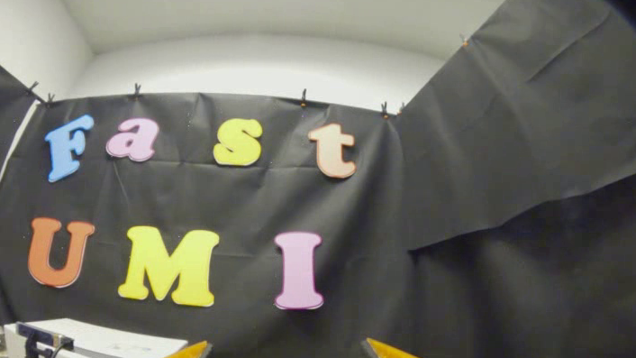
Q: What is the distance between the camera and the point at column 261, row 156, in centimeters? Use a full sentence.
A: In this image, the depth of the point at column 261, row 156 is roughly 118.4 centimeters.
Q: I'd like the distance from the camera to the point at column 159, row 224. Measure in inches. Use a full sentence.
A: The point at column 159, row 224 has a depth from the camera of 36.8 inches.
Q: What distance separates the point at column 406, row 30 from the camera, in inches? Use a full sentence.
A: The camera sees the point at column 406, row 30 at a depth of 86.0 inches.
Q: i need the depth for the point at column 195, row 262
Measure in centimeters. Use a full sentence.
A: The distance from the camera to the point at column 195, row 262 is 89.6 centimeters.
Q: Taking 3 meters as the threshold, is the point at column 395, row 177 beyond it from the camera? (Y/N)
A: N
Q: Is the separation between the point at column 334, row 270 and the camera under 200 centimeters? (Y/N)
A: Y
